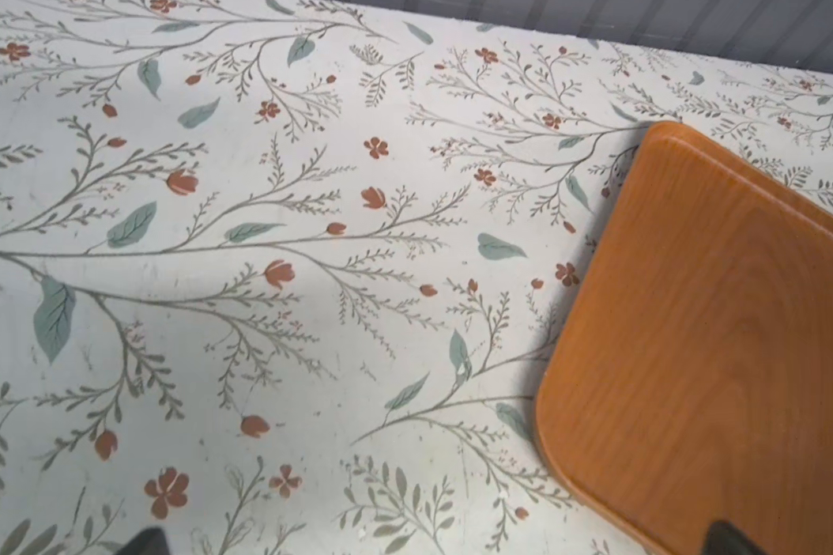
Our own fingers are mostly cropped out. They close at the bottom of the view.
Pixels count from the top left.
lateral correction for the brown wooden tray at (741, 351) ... Right.
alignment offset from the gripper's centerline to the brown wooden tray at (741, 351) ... Right 7.5 inches; down 4.5 inches.
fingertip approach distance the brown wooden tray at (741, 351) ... 8.0 inches.
